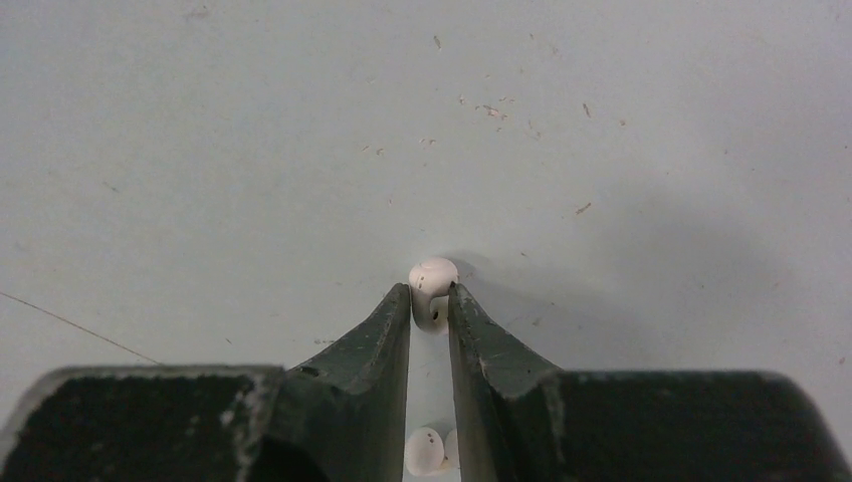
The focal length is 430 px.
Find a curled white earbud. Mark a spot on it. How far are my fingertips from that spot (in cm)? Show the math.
Where the fingertips would meet: pixel (428, 292), depth ≈ 14.9 cm
Curled white earbud: pixel (433, 275), depth ≈ 15.0 cm
Forward = object depth − fingertip depth = 15.0 − 14.9 = 0.1 cm
Right of the fingertips ≈ 0.2 cm
Down from the fingertips ≈ -0.6 cm
Straight-line distance = √(forward² + right² + down²) = √(0.1² + 0.2² + (-0.6)²) = 0.6 cm
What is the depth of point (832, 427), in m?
0.263
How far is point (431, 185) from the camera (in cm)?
14.9
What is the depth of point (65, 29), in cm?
11.0
